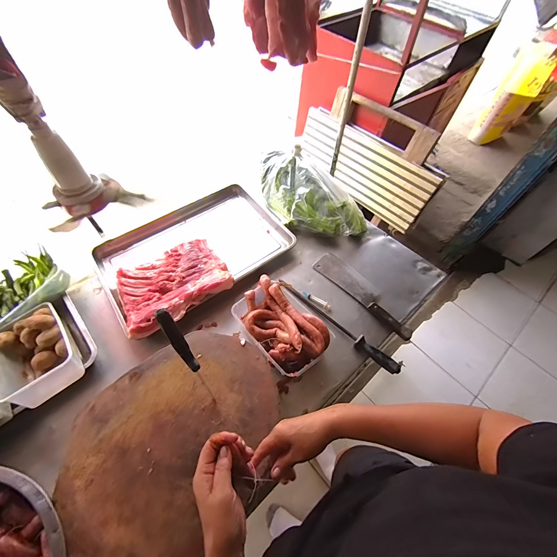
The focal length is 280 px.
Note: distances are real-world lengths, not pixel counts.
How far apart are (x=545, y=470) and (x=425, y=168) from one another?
4.322ft

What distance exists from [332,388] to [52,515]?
60.6 cm

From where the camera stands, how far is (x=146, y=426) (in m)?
0.569

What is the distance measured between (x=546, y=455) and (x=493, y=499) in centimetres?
7.1

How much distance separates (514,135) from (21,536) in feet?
10.265

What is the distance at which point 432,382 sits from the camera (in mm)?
1222

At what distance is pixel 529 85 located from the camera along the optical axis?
6.094 ft

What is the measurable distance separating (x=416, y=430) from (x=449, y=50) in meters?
1.898

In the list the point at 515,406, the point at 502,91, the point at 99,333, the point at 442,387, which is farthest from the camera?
the point at 502,91

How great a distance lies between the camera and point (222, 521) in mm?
323

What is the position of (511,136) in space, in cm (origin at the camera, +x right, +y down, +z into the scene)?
(174.4, -106.7, 207.7)

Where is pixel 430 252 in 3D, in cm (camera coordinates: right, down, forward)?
(86.8, -14.6, 158.6)

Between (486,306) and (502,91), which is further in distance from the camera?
(502,91)

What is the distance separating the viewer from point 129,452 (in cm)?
53.8

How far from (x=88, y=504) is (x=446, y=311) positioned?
66.12 inches

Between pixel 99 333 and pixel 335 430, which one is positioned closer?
pixel 335 430

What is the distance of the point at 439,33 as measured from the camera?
1410 millimetres

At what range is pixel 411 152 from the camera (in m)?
1.251

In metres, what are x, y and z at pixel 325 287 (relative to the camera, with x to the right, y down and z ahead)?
(0.145, 0.027, 0.854)

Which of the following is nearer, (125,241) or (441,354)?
(125,241)

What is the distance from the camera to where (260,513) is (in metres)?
1.055

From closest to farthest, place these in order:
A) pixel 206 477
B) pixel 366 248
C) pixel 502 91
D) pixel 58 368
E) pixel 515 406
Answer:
pixel 206 477, pixel 58 368, pixel 366 248, pixel 515 406, pixel 502 91

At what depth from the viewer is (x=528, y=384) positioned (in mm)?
1381
